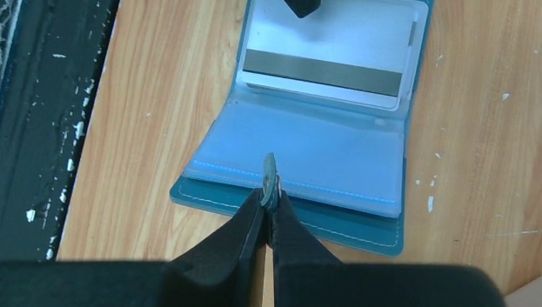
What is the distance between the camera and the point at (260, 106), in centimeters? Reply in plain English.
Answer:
Relative to the camera, the point at (260, 106) sits at a depth of 20.3 centimeters.
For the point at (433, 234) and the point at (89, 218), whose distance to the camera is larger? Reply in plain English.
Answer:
From the camera's viewpoint, the farther of the point at (433, 234) and the point at (89, 218) is the point at (89, 218).
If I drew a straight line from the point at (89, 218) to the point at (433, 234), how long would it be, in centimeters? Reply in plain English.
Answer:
The 3D distance between the point at (89, 218) and the point at (433, 234) comes to 20.5 centimeters.
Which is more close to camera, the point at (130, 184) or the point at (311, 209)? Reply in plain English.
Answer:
Depth-wise, of the point at (130, 184) and the point at (311, 209), the nearer is the point at (311, 209).
